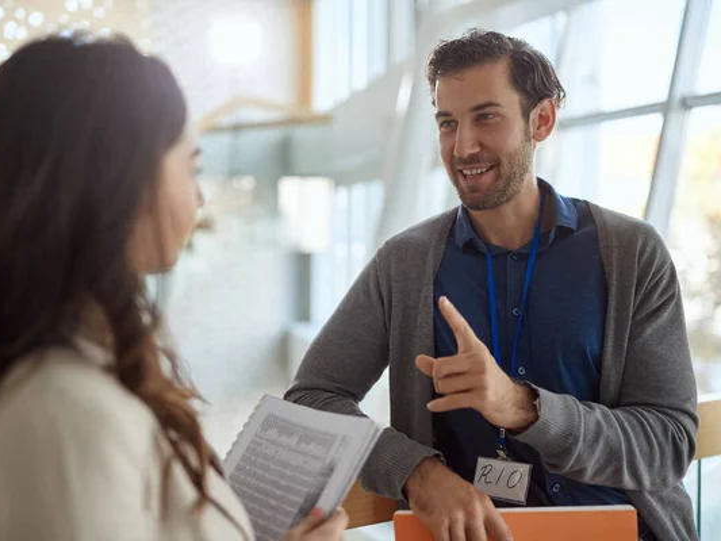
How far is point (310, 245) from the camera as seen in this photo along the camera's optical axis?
7568 mm

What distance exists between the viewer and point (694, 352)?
11.9 ft

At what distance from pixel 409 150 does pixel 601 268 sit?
3.15 m

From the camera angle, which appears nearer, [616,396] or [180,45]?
[616,396]

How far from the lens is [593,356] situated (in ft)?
5.43

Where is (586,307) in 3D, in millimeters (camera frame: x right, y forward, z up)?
(472, 1669, -78)

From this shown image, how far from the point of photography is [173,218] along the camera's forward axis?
0.88m

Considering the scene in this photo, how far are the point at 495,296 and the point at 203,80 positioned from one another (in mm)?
5709

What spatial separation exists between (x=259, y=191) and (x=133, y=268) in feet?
22.4

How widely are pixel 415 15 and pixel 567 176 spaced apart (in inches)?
82.8

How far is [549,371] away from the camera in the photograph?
1.65 metres

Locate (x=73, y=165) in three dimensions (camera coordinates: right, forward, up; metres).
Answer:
(-0.28, 0.78, 0.10)

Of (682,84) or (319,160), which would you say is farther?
(319,160)

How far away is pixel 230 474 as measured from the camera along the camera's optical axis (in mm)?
1207

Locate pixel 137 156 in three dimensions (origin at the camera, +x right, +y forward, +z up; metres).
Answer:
(-0.23, 0.81, 0.12)

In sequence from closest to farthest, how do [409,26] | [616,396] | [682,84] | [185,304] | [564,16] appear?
1. [616,396]
2. [682,84]
3. [564,16]
4. [409,26]
5. [185,304]

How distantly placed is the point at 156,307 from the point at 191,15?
637cm

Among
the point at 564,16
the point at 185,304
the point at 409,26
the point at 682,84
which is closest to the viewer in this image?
the point at 682,84

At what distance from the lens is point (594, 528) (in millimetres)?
1362

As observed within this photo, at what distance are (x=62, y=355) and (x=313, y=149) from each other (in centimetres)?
703

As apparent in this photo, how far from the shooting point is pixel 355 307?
5.98 ft

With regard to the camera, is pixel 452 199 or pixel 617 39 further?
pixel 452 199

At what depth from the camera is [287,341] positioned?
7.59 meters
